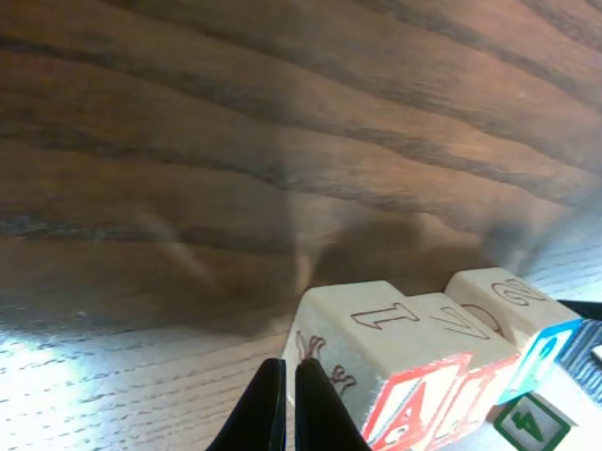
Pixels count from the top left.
From where this photo was taken, how far away is the spot at column 404, row 447? In mm, please.

107 millimeters.

What's the z-distance of the spot at column 201, row 13 from the camera? In mm, please.

63 millimeters.

need distance the spot at column 380, row 19 to the spot at column 102, row 247
In mm, please.

65 millimeters.

Can you measure the spot at column 404, row 447 to the spot at column 324, row 177? In mm, please.

70 millimeters.

Range to the spot at column 77, row 367? In mm, please.

80 millimeters.

Range to the spot at column 102, row 247? In mm, please.

72 millimeters.

The spot at column 201, row 13 to the spot at column 78, row 402, how far? In mm, please.

76 millimeters.

Are the camera and the spot at column 324, row 177 more than 50 millimeters apart? Return a boolean.

True

